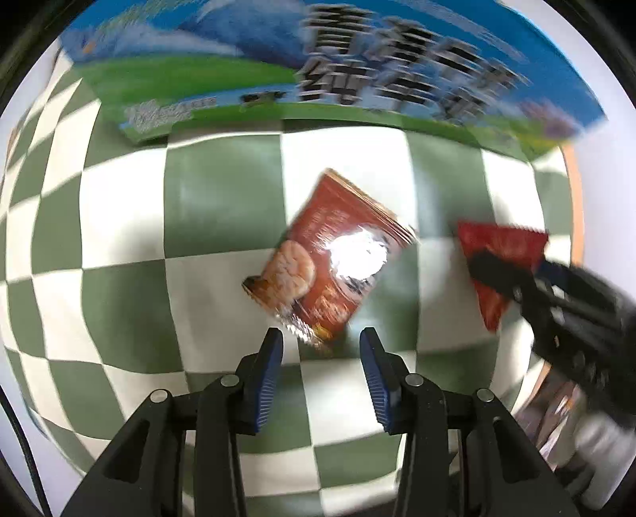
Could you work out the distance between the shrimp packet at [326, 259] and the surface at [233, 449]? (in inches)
4.1 inches
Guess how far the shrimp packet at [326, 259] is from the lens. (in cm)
13.4 centimeters
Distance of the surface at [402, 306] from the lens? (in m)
0.146 meters
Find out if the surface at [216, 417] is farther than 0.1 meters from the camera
nope
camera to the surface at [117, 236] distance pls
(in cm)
12.3 centimeters
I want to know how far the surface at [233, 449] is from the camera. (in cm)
5.0 centimeters
